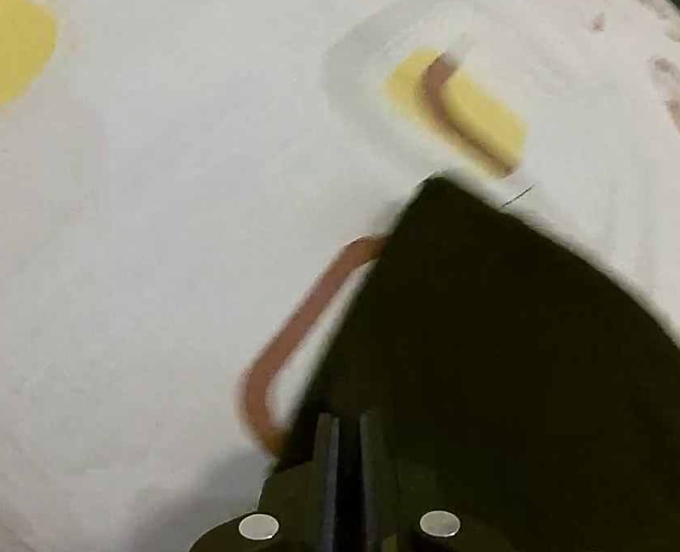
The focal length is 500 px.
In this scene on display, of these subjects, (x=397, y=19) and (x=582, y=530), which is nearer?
(x=582, y=530)

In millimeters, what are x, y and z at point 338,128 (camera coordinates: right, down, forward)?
(-1, -66, 216)

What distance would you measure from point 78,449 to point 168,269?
0.063 metres

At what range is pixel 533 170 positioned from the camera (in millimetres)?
271

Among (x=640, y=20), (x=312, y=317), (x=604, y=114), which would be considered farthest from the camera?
(x=640, y=20)

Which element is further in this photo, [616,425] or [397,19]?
[397,19]

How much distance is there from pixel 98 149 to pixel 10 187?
0.035 meters

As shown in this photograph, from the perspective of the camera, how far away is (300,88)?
0.217 m

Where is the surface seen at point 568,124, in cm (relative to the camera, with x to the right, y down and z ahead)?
(16.2, -11.1, 32.1)

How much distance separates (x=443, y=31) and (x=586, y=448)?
0.873 ft

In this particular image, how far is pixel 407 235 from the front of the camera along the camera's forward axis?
0.201 meters

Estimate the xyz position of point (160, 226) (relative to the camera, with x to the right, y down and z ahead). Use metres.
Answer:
(-0.060, -0.017, 0.159)

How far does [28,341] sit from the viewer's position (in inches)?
4.94

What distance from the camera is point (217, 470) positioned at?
0.134 metres

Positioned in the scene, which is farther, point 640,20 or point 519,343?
point 640,20

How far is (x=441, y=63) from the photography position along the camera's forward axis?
280mm

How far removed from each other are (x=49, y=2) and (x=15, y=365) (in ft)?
0.553

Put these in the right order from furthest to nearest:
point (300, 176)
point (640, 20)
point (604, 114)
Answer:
point (640, 20)
point (604, 114)
point (300, 176)

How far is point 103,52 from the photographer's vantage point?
17.9cm

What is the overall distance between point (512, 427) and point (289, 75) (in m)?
0.181

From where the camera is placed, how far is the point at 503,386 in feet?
0.617

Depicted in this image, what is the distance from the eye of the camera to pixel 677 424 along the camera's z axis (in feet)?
0.735

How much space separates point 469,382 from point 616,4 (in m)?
0.765
